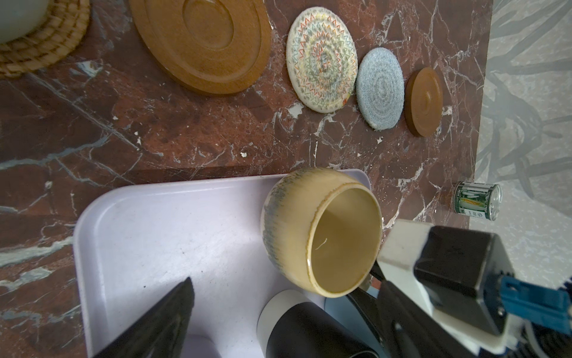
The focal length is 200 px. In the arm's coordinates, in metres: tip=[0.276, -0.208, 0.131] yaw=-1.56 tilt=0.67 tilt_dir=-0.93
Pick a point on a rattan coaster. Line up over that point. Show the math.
Rattan coaster: at (46, 49)
Where the gripper would land: (220, 224)
Offset right in the image ≈ -0.103 m
Offset up in the image ≈ 0.123 m
Image right, in the arm's axes = (cos(yaw), sin(yaw)) = (cos(-1.56), sin(-1.56)) = (0.011, -1.000)
Image up, in the arm's axes = (-sin(yaw), cos(yaw)) = (1.000, 0.011)
Move = offset right × image right + offset up × image up = -0.103 × (0.011, -1.000) + 0.123 × (1.000, 0.011) = (0.122, 0.104) m
New position = tip + move = (0.276, -0.208) + (0.122, 0.104) = (0.398, -0.104) m
Distance to move = √(0.122² + 0.104²) = 0.160 m
Lined up before moving (within 0.02 m)? 0.160 ≥ 0.02, so no
